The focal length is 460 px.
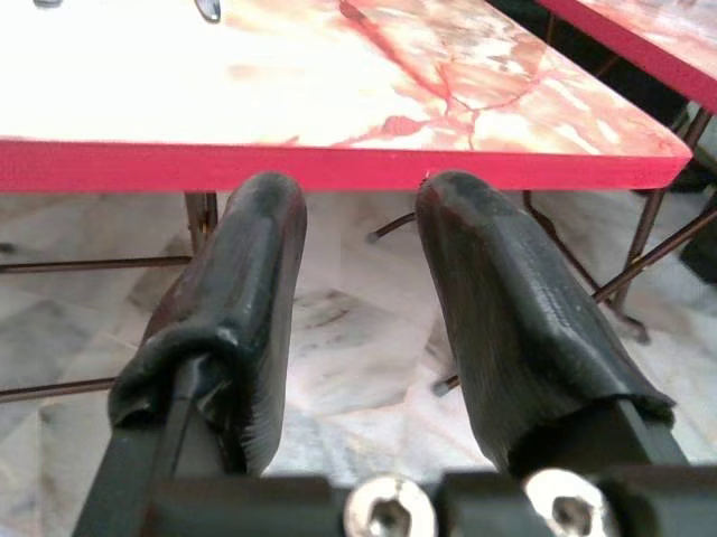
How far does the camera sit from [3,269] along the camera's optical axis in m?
0.869

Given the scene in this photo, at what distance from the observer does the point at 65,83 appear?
17.7 cm

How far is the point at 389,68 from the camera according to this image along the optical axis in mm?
262

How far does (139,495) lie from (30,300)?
985 mm

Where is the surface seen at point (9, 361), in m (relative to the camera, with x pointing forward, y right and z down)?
(0.784, -0.605, 0.171)

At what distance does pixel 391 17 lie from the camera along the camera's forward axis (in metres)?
0.324

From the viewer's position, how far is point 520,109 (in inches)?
10.83

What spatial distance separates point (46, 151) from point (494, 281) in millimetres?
163

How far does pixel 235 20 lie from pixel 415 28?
0.133m

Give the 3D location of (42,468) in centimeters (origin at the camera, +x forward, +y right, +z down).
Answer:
(70.3, -49.2, 31.8)

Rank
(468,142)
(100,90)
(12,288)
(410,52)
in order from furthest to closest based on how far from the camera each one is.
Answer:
1. (12,288)
2. (410,52)
3. (468,142)
4. (100,90)

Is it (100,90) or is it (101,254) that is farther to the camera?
(101,254)

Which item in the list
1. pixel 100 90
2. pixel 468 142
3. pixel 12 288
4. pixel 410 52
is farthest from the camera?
pixel 12 288

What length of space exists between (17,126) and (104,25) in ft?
0.289

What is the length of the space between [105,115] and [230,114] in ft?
0.152

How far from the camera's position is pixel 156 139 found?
0.550 feet

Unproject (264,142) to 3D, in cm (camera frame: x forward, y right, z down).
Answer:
(18.3, -3.8, -4.9)

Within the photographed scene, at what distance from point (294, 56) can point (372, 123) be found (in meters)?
0.064

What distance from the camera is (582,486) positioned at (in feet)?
0.184

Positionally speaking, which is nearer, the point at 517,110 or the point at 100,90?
the point at 100,90

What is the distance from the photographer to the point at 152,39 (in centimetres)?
21.5

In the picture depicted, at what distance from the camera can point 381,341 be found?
927mm

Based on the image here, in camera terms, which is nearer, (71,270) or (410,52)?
(410,52)
